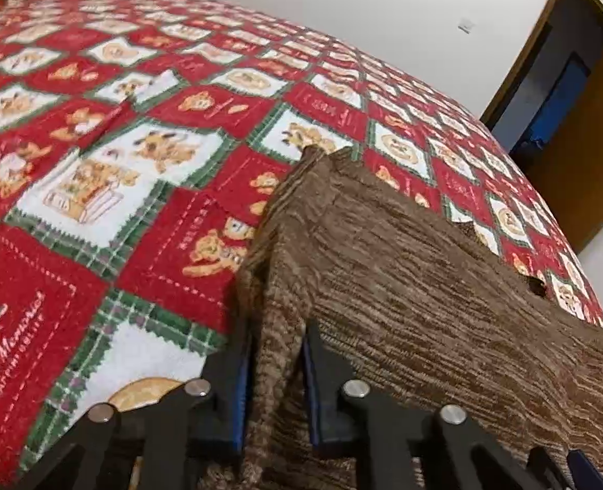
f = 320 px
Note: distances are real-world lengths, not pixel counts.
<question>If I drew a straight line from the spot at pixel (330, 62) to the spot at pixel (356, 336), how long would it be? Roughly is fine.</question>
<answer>About 638 millimetres, straight-line.</answer>
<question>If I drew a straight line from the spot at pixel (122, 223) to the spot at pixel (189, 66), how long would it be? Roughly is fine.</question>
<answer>About 278 millimetres, straight-line.</answer>
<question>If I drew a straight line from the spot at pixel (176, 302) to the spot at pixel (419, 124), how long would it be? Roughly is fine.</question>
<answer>About 510 millimetres, straight-line.</answer>
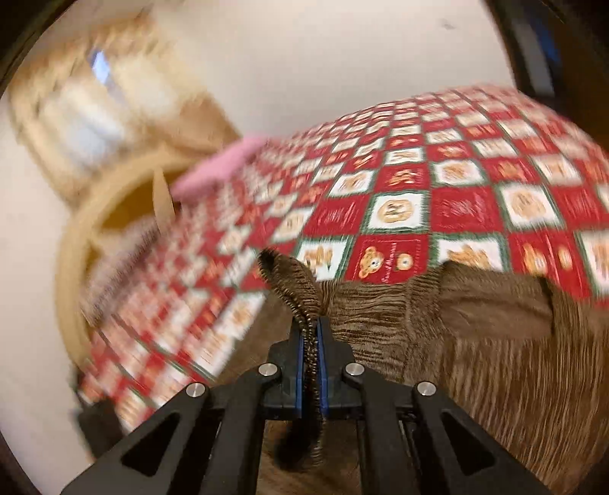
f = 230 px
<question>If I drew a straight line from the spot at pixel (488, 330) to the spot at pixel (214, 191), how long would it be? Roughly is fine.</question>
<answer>About 1230 millimetres, straight-line.</answer>
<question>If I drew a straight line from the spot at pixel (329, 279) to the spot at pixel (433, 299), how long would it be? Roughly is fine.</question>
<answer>About 124 millimetres, straight-line.</answer>
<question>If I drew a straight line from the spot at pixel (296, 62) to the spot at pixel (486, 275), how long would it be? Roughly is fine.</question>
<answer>About 2085 millimetres, straight-line.</answer>
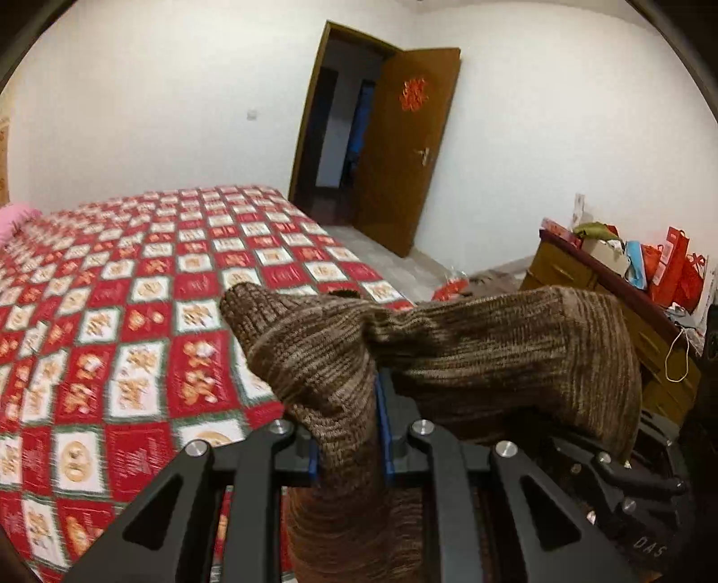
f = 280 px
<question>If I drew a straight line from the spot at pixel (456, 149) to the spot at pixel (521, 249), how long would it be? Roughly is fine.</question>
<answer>About 973 millimetres, straight-line.</answer>
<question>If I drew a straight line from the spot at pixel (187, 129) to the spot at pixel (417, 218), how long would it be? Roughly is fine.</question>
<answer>About 2054 millimetres, straight-line.</answer>
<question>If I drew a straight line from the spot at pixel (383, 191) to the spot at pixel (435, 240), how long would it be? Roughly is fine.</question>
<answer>About 728 millimetres, straight-line.</answer>
